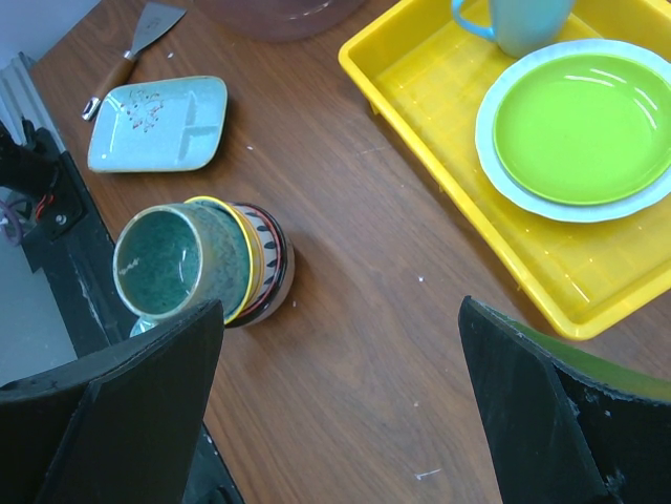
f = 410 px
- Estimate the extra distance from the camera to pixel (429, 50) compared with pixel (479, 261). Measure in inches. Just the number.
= 2.8
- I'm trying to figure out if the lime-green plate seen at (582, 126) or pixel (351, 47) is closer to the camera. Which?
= lime-green plate seen at (582, 126)
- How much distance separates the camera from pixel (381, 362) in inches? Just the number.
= 16.2
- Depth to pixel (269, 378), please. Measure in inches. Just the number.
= 17.5
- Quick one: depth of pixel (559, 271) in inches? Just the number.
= 14.9
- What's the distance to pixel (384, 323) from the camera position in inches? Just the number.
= 16.6
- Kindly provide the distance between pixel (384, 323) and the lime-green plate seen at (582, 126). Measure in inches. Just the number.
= 10.3
